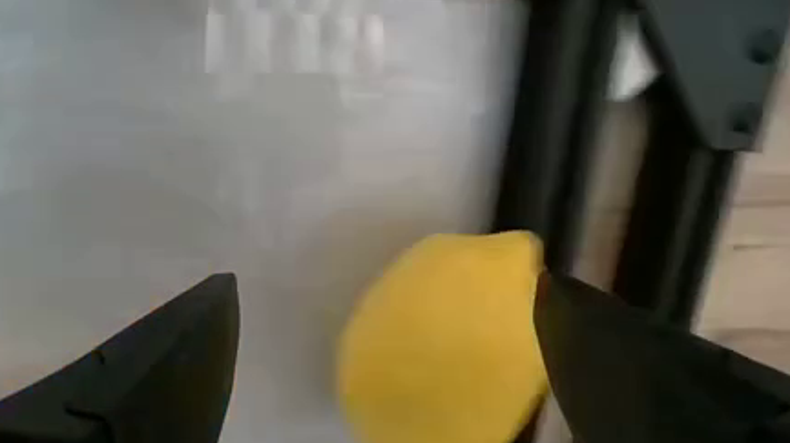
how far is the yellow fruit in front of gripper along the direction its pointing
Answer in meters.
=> 0.029
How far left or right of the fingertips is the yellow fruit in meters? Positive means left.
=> -0.017
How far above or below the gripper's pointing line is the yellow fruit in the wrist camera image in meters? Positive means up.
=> -0.036
